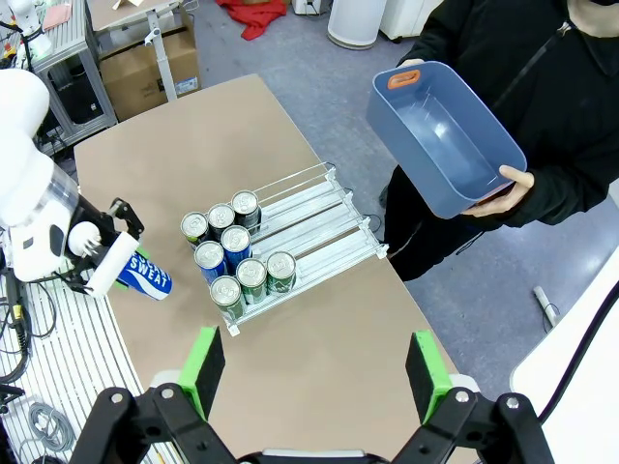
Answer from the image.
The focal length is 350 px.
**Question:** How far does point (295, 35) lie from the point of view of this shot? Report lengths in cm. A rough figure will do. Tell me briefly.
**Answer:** The camera sees point (295, 35) at a depth of 239 cm.

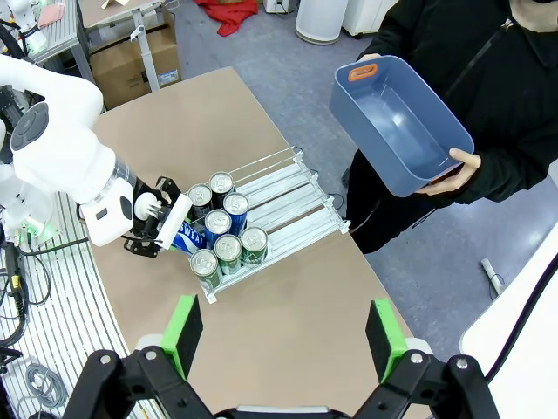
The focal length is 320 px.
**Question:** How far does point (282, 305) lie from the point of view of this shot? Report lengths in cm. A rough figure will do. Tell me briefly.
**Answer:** The camera sees point (282, 305) at a depth of 68 cm.

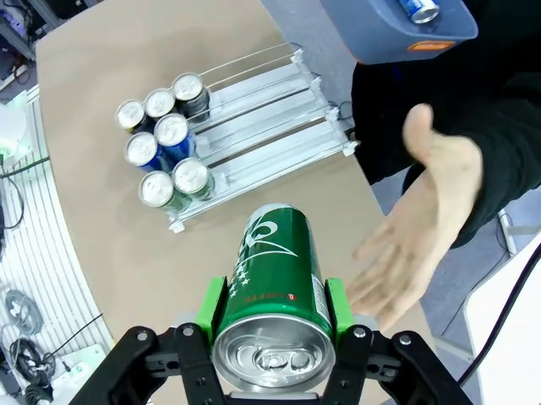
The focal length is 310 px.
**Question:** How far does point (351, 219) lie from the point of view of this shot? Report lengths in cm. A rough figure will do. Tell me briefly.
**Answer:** The camera sees point (351, 219) at a depth of 57 cm.

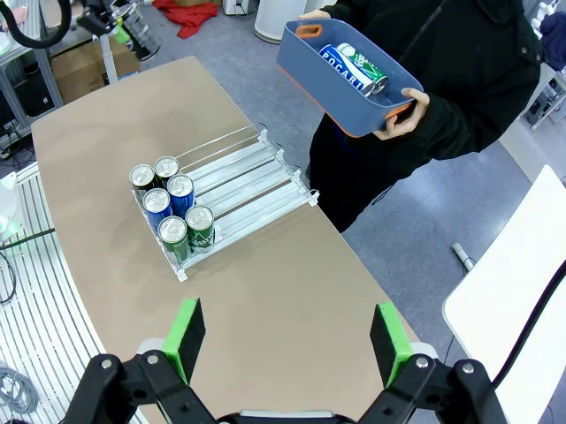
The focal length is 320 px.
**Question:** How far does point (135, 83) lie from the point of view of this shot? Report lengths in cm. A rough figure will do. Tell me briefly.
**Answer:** The camera sees point (135, 83) at a depth of 86 cm.

